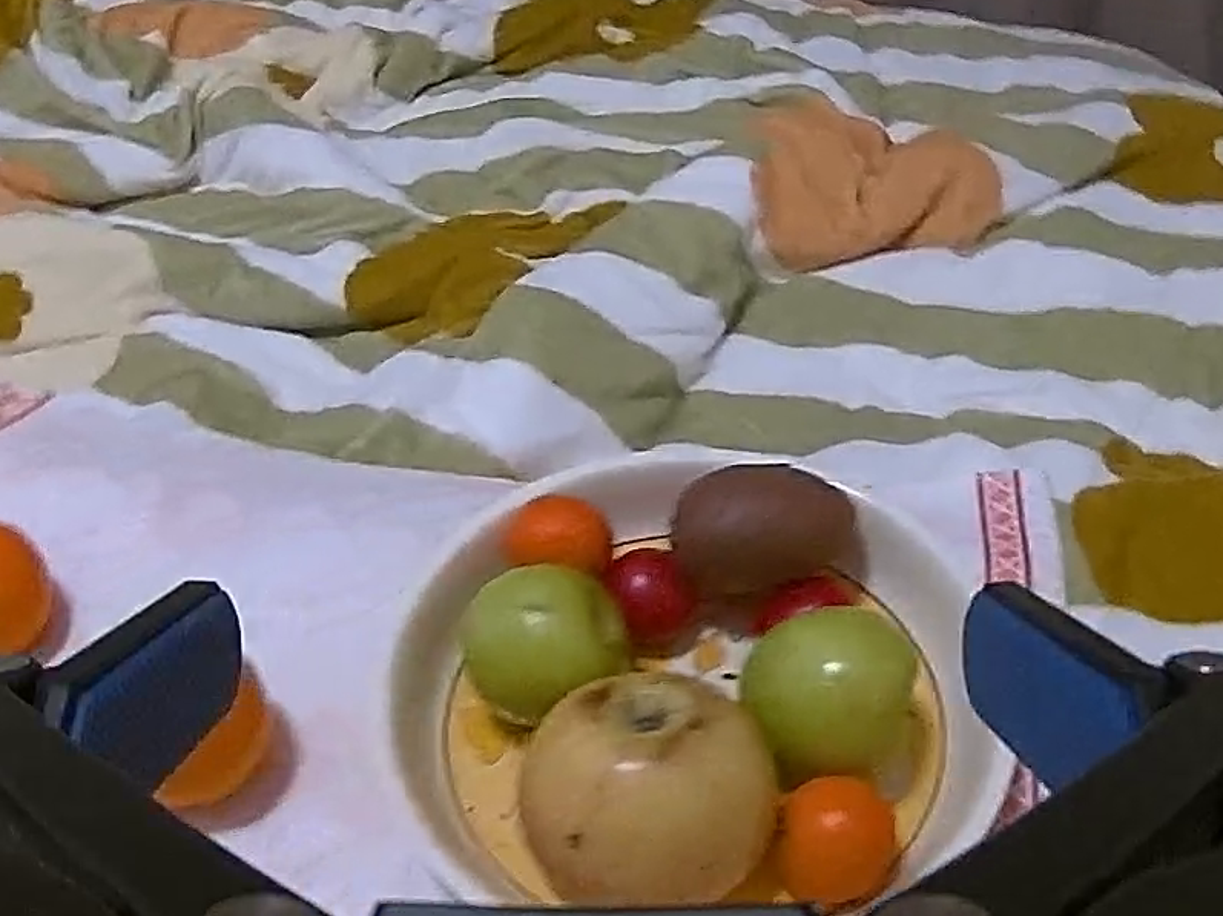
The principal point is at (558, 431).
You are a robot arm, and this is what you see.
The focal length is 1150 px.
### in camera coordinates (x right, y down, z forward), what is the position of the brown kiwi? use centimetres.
[5.6, 6.6, 36.8]

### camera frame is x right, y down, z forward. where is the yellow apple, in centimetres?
[1.5, 11.9, 27.9]

